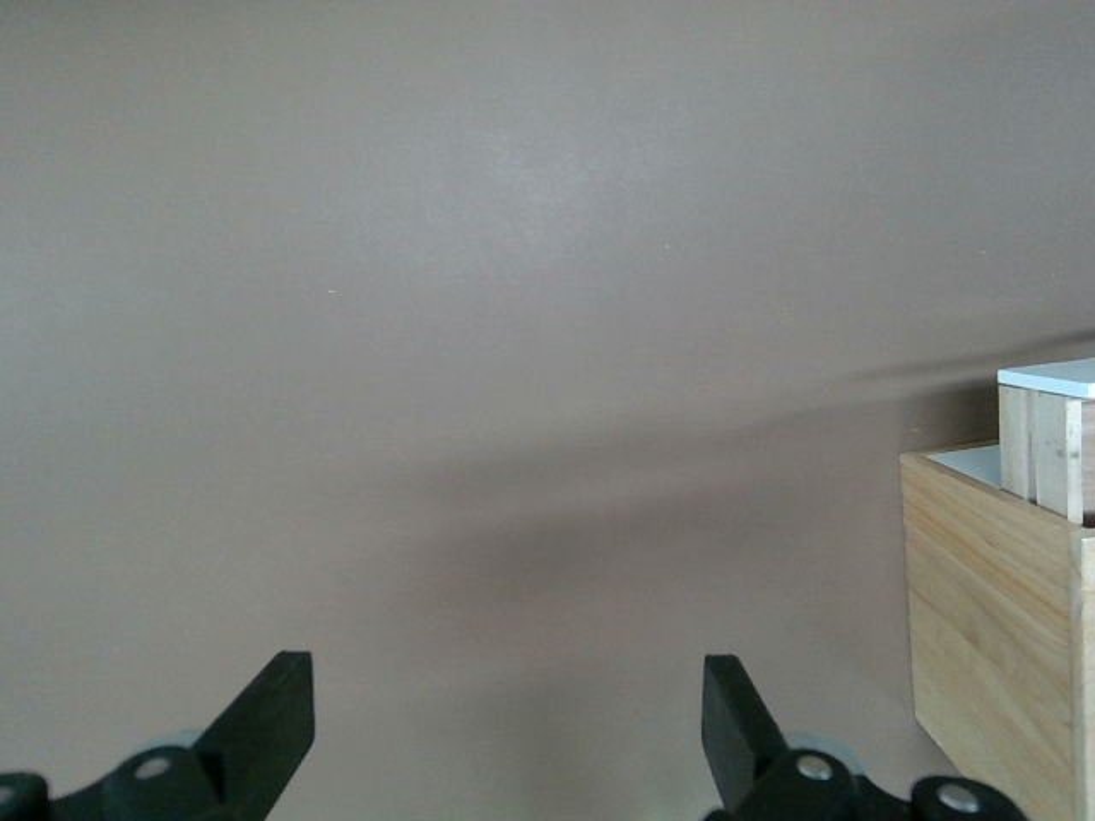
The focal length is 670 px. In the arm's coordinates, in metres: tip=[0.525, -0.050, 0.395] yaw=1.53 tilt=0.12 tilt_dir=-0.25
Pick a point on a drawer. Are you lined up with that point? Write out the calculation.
Drawer: pixel (1047, 378)
Where the gripper would land: (552, 393)
Offset right in the image ≈ 0.311 m
Offset up in the image ≈ 0.030 m
Image right, in the arm's axes = (cos(yaw), sin(yaw)) = (cos(1.53), sin(1.53)) = (0.041, 0.999)
Image up, in the arm's axes = (-sin(yaw), cos(yaw)) = (-0.999, 0.041)
Move = offset right * image right + offset up * image up = 0.311 * (0.041, 0.999) + 0.030 * (-0.999, 0.041) = (-0.017, 0.312) m
Target = tip + move = (0.525, -0.050) + (-0.017, 0.312) = (0.508, 0.262) m
Distance to move = sqrt((-0.017)^2 + 0.312^2) = 0.312 m
Lined up (within 0.02 m)? 0.312 >= 0.02, so no
